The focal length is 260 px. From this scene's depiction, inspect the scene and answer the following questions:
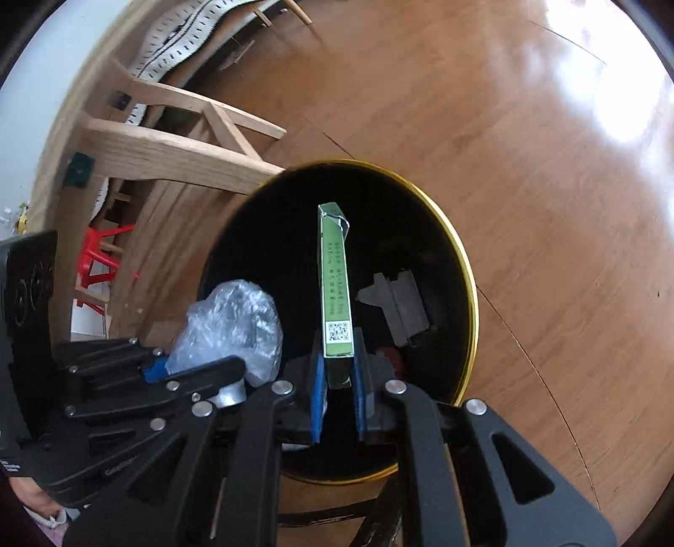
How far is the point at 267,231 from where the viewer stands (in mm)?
236

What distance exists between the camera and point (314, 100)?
0.578m

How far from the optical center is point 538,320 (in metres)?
0.277

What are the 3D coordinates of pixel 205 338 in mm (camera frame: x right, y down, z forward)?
(-75, 36, 130)

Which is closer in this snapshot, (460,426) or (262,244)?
(460,426)

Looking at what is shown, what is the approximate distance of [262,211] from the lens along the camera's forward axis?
0.730 feet

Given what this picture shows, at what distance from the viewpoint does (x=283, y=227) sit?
235mm

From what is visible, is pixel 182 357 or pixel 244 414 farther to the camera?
pixel 182 357

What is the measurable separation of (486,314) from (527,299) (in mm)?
66

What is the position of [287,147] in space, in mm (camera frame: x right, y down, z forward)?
(-127, -318, 578)

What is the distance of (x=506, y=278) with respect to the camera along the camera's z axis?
12.25 inches

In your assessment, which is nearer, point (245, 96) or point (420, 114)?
point (420, 114)

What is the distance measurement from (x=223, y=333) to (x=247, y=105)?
93.9 cm

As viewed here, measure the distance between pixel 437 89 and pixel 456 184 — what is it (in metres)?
0.252

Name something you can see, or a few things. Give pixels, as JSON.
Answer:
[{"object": "red stool", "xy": [100, 256]}]

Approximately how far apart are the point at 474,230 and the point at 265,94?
2.694ft

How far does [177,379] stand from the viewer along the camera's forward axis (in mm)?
95

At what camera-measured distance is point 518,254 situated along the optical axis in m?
0.307
